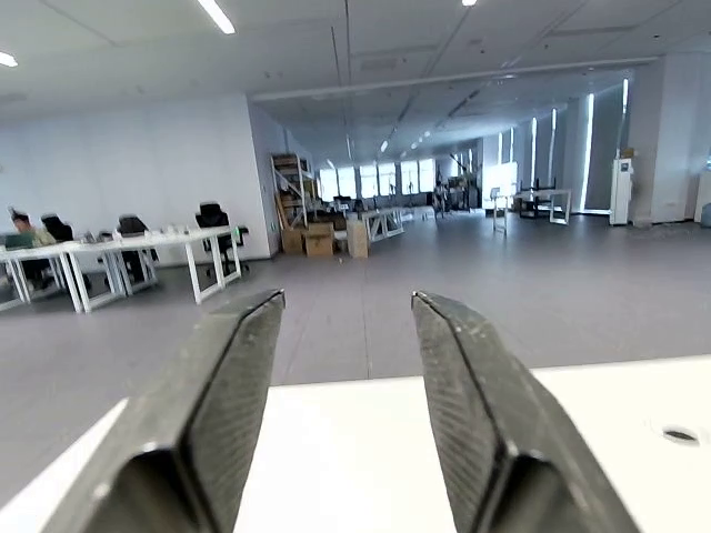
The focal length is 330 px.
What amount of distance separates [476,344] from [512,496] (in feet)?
0.085

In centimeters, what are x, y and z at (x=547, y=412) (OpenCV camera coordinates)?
(3.2, 2.1, 5.6)

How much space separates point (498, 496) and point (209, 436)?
0.157 ft

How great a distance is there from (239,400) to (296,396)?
44.1cm

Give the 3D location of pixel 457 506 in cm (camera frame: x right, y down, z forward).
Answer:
(2.0, 4.4, 6.7)

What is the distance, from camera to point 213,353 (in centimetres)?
6.4

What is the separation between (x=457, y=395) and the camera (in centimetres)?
6.8

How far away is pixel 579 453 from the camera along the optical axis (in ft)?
0.168

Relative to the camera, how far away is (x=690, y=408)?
386mm

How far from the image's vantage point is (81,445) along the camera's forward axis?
1.355 ft

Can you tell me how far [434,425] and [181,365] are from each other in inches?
2.27

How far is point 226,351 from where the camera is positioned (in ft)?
0.213

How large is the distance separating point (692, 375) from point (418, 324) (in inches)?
22.21

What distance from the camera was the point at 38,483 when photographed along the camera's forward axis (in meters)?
0.354

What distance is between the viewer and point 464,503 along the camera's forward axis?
0.063 meters

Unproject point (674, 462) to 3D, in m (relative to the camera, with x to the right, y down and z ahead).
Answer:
(0.307, 0.171, 0.318)

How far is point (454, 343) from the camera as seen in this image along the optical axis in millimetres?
70

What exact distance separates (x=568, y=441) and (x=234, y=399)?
0.058 m
